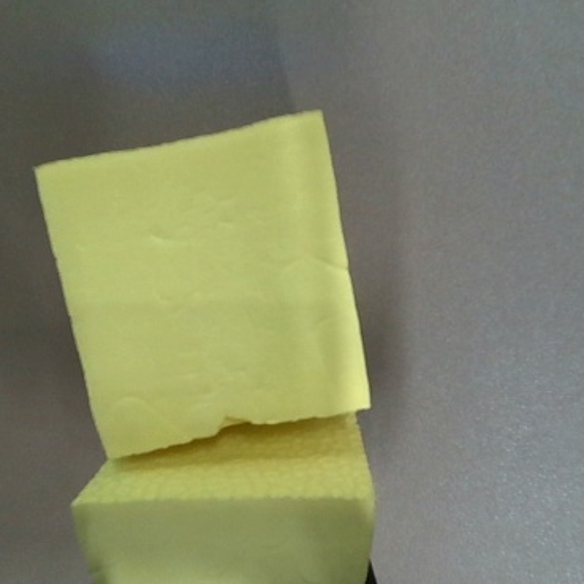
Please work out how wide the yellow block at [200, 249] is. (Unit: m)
0.059m

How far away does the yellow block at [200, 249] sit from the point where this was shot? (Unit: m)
0.126m

